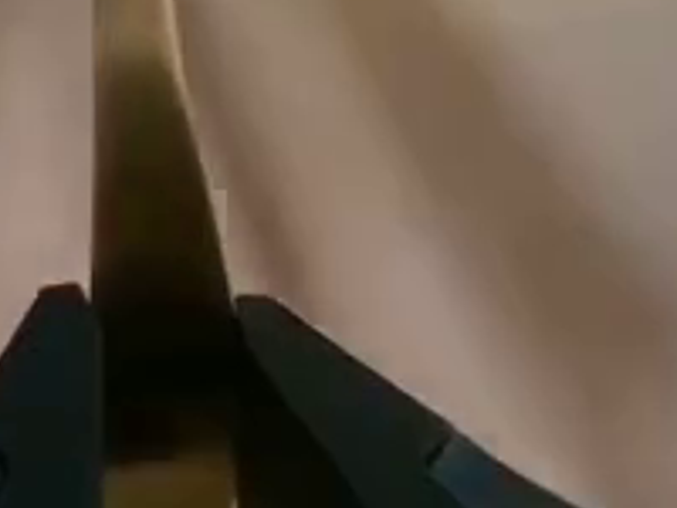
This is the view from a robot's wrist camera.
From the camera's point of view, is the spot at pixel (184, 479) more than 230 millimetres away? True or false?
False.
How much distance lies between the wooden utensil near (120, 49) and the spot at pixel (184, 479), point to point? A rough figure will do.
42 millimetres.
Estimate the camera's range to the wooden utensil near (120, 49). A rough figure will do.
96 millimetres.
